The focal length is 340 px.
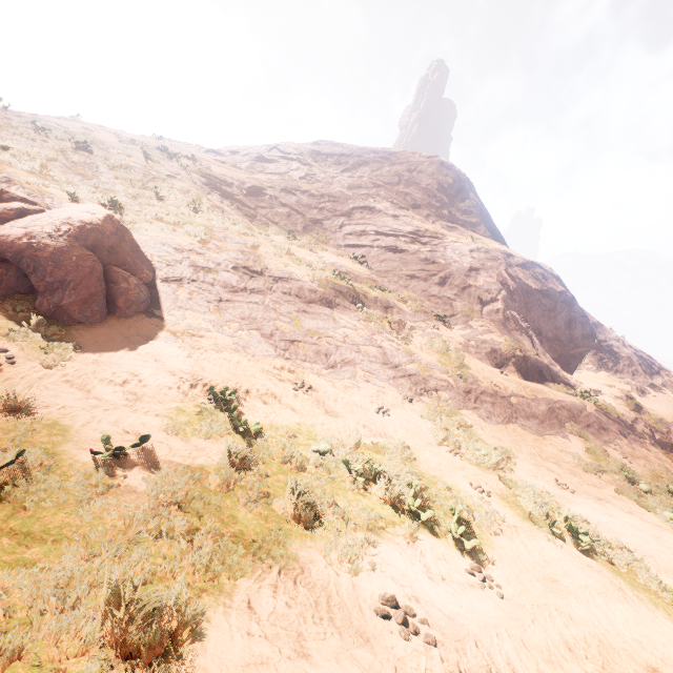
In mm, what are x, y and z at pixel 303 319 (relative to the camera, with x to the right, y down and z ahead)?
(-1304, -683, 13242)

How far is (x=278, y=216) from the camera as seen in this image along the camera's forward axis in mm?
24469

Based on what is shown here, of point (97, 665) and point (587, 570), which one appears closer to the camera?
point (97, 665)

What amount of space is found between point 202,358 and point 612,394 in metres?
23.2

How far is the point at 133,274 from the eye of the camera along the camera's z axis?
10633mm

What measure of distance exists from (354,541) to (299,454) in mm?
2111

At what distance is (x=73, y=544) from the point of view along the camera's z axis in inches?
135

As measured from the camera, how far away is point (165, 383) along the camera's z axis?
7984mm

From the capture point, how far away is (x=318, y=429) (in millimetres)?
8492

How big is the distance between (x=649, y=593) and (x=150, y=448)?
9587 mm

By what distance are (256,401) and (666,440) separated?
22774 millimetres

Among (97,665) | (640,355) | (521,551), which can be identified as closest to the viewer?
(97,665)

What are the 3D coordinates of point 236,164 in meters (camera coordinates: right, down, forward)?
(-9.28, -15.89, 31.11)

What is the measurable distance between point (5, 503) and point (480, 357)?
56.0 ft

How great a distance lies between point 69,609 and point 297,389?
7.30 m

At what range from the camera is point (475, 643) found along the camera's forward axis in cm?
408

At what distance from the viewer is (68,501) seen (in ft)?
14.0

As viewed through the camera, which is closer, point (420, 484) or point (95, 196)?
point (420, 484)

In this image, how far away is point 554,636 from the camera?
468cm

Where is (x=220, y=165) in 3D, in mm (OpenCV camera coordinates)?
(-9701, -14266, 28094)

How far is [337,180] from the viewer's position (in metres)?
32.2

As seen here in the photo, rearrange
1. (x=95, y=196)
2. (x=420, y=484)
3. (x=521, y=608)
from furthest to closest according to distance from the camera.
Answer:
(x=95, y=196) → (x=420, y=484) → (x=521, y=608)

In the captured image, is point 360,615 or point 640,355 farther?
point 640,355
